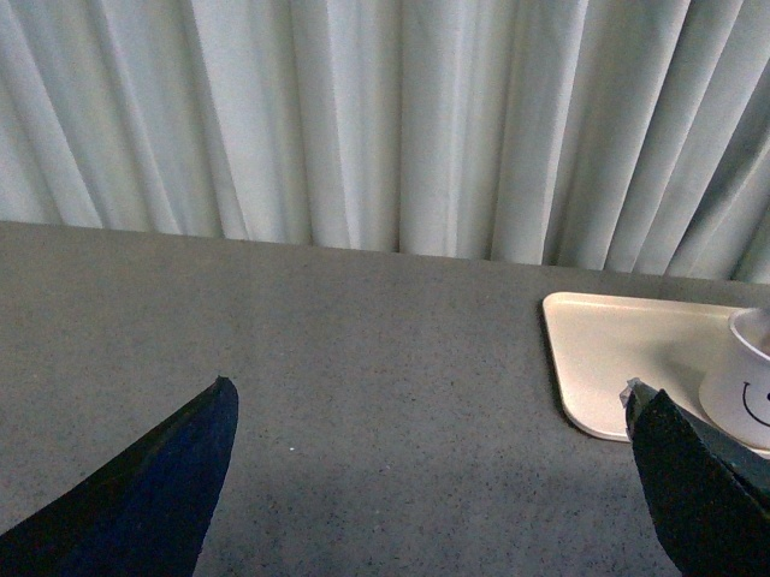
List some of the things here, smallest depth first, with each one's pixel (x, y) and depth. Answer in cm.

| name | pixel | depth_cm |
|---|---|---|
| white mug | [735, 393] | 40.1 |
| beige tray | [599, 343] | 52.7 |

